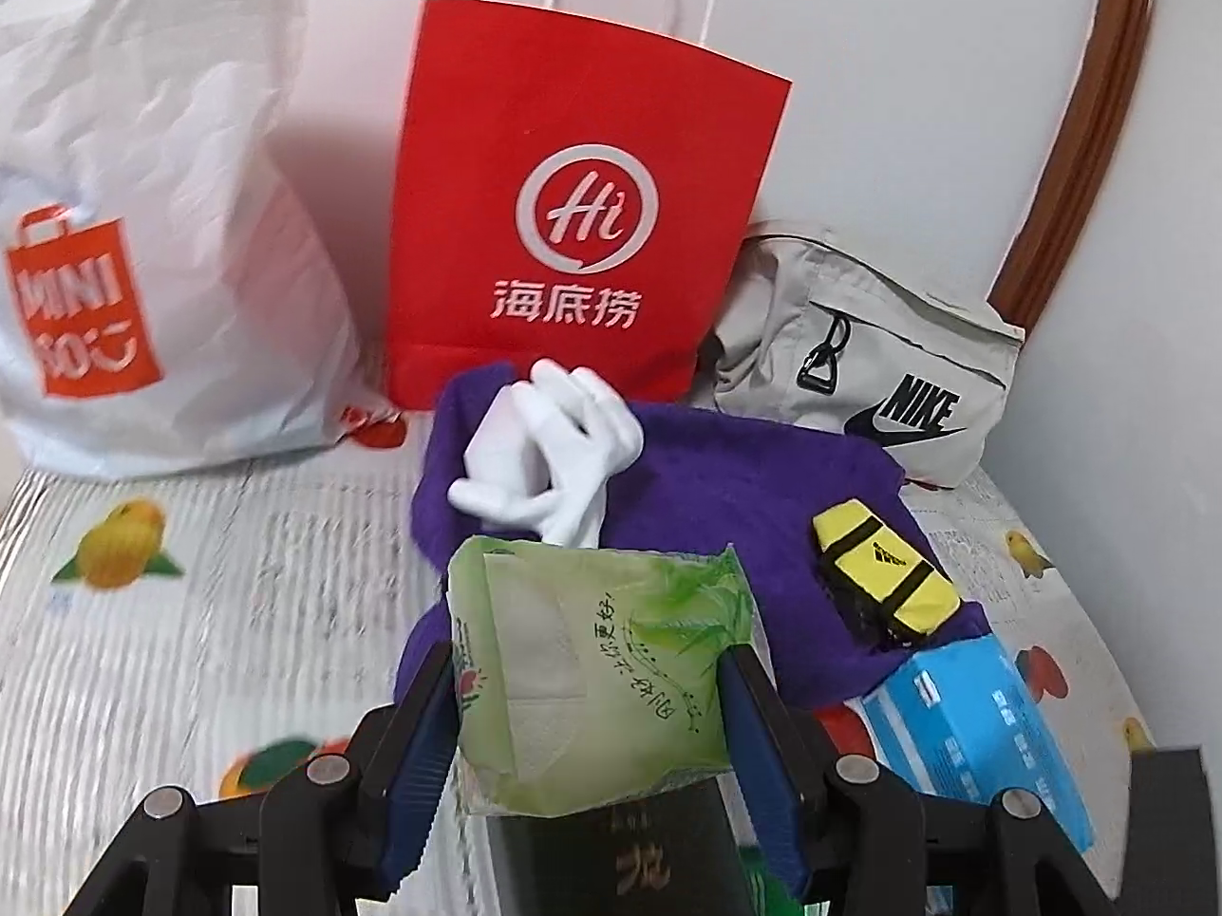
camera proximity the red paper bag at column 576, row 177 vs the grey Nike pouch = The red paper bag
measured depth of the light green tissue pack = 10.9 centimeters
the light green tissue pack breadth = 5.1 centimeters
